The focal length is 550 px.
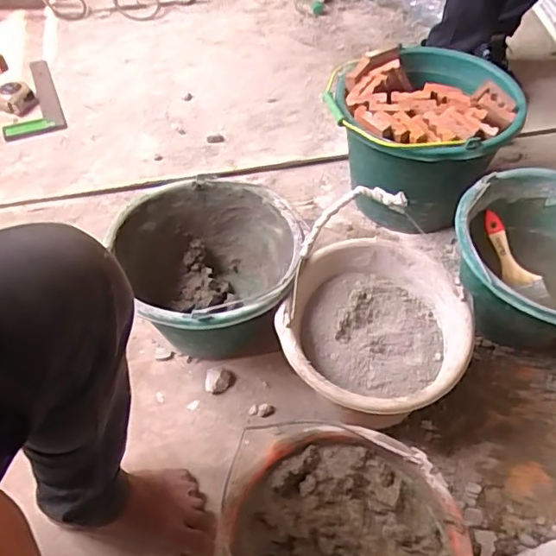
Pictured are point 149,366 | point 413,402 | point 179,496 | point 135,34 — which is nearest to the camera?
point 413,402

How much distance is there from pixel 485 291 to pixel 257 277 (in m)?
0.35

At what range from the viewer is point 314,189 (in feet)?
3.60

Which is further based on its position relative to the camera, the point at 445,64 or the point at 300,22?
the point at 300,22

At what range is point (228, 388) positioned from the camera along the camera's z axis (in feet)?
2.67

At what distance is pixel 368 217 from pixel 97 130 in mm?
616

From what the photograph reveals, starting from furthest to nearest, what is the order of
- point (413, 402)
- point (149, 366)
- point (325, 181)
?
1. point (325, 181)
2. point (149, 366)
3. point (413, 402)

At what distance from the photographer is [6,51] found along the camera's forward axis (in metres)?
1.39

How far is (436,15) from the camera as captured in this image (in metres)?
1.46

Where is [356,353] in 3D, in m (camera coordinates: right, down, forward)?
(0.101, 0.097, 0.704)

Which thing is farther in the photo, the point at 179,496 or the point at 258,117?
the point at 258,117

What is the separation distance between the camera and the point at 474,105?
870mm

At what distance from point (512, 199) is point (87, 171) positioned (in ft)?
2.65

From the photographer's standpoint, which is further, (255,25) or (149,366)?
(255,25)

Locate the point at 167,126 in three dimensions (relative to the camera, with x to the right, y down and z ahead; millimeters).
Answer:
(-242, -333, 1206)

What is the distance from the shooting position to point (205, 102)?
4.089 ft

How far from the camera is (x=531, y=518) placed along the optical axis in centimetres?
70.4

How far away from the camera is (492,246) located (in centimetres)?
86.3

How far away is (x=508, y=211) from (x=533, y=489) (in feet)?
1.43

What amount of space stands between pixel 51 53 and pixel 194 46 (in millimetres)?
367

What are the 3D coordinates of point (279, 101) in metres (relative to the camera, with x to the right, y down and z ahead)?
(0.003, -0.424, 1.317)

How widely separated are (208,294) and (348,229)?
1.095ft

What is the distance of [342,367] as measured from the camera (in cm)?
69.7
